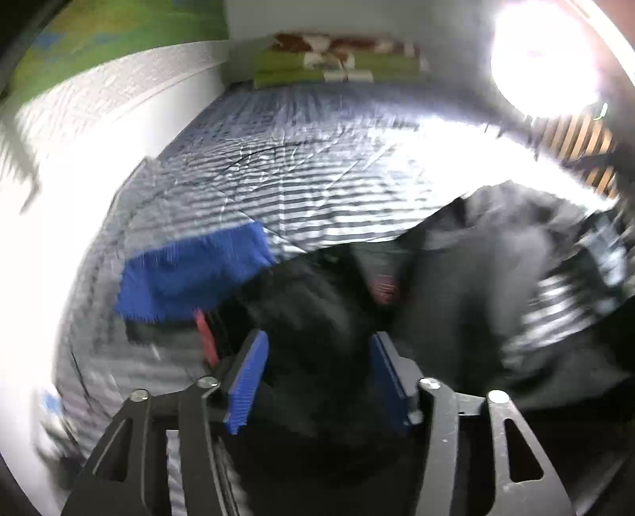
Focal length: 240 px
Operator: Give a pixel on a blue cloth, and its distance along the optical axis in centimetres.
Robot: <191, 278>, 27.6 centimeters
Operator: Estimate how far from the lens the surface at <368, 235> is. (Unit: centimetres) Leave out the unit.
Robot: 31.2
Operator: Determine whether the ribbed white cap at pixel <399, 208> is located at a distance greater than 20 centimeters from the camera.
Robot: Not in view.
Operator: Between the surface at <477, 202> and the surface at <466, 91>, what's the distance (centimetres)? Leave out the unit.
Robot: 107.7
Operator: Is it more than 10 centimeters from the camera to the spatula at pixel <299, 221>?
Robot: Spatula not visible.
